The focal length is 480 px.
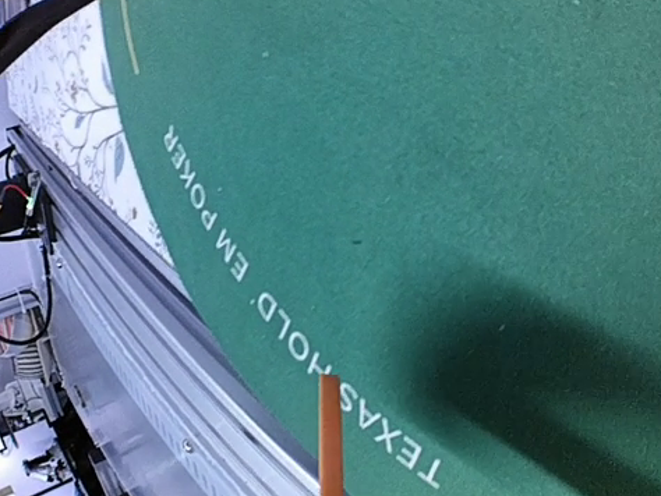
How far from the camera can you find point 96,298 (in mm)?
364

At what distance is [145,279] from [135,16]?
151 mm

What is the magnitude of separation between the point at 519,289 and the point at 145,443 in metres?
0.395

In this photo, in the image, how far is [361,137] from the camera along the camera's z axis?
0.366 feet

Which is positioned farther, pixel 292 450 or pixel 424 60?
pixel 292 450

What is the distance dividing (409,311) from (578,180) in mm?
53

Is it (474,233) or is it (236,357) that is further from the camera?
(236,357)

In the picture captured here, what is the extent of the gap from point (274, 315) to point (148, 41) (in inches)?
4.98

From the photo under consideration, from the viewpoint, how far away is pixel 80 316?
1.426 ft

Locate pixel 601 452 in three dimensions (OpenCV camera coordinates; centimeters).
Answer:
(5.8, 4.2, 8.3)

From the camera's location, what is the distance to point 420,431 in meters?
0.122

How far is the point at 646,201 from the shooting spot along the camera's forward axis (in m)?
0.068

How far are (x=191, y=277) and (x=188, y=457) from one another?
165mm

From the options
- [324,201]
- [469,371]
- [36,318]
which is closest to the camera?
[469,371]

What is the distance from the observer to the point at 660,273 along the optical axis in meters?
0.069

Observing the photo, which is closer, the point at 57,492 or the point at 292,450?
the point at 292,450

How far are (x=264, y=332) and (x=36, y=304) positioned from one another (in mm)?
754

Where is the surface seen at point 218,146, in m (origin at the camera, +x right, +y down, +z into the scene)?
(-0.038, -0.035, 0.159)

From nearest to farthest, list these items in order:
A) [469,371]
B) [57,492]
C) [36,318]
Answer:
[469,371] → [36,318] → [57,492]

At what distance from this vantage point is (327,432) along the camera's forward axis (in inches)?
3.46

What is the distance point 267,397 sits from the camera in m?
0.179

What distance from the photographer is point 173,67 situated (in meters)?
0.168

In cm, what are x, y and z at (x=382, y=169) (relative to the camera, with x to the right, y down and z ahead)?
(1.2, -1.8, 11.0)
